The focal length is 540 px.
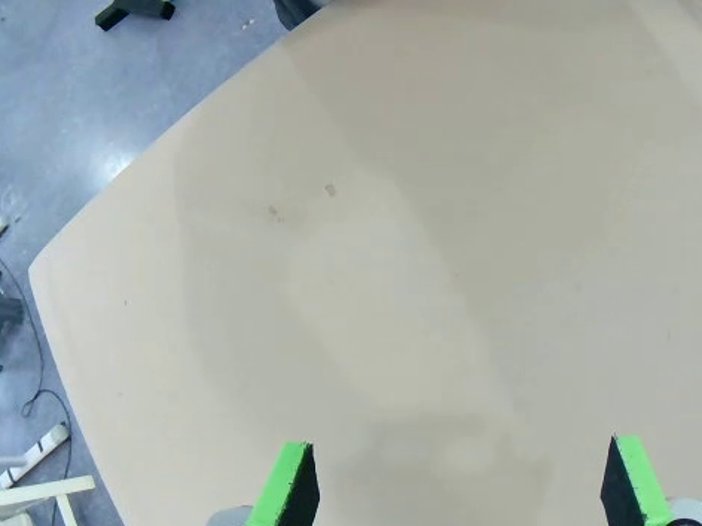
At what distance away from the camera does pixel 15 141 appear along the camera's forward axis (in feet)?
6.75

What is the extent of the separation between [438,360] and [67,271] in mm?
436

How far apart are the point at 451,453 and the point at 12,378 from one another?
196.5 centimetres

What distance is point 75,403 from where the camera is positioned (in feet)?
1.74

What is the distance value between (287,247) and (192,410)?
0.587 feet

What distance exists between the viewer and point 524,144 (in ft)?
1.42

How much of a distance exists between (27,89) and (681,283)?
2627mm

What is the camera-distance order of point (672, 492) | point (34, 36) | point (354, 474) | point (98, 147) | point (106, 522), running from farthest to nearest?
point (34, 36)
point (98, 147)
point (106, 522)
point (354, 474)
point (672, 492)

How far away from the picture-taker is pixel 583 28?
17.18 inches

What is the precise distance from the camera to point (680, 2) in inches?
16.16

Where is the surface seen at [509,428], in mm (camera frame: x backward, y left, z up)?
(-390, -122, -128)

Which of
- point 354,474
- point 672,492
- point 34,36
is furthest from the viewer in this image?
point 34,36

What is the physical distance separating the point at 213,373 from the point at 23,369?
1.72 meters

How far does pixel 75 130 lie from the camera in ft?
6.30

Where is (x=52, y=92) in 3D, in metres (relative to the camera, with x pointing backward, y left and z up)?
(-2.036, 1.310, 0.751)

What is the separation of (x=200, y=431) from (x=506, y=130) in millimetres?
388

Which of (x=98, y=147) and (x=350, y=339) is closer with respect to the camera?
(x=350, y=339)

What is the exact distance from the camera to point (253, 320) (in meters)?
0.48

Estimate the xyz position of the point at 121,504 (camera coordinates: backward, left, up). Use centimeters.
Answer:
(-48.7, 24.1, -24.9)

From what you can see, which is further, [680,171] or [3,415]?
[3,415]

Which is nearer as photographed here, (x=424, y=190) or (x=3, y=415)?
(x=424, y=190)

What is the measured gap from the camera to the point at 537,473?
14.76 inches

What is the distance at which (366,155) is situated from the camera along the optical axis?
478 mm
